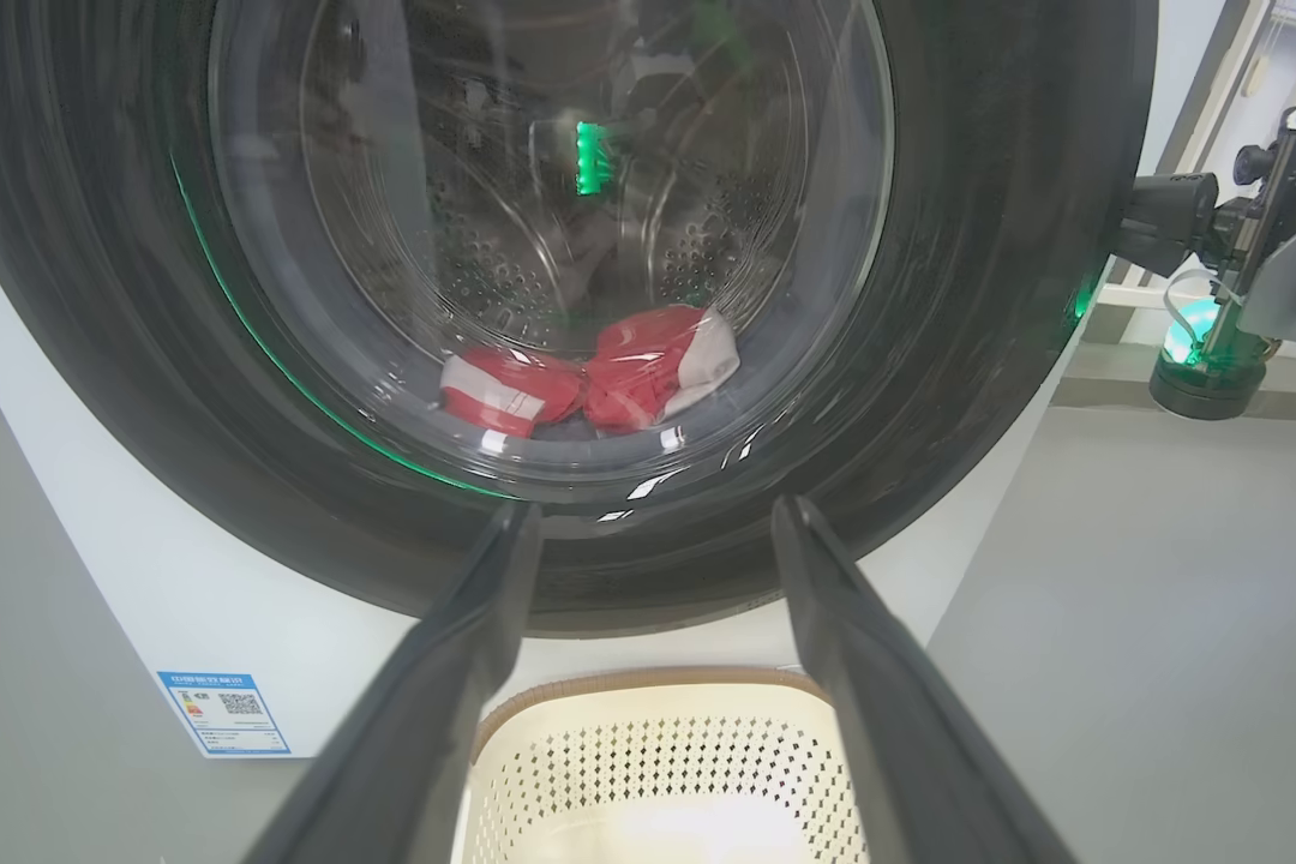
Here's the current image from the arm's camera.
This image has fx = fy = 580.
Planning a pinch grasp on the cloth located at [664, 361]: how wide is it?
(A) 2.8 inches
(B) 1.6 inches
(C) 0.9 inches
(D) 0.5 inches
(A) 2.8 inches
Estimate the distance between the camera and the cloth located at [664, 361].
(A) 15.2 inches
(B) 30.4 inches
(A) 15.2 inches
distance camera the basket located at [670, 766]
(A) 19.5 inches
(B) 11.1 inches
(A) 19.5 inches
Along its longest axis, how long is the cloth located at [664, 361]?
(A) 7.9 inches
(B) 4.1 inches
(B) 4.1 inches
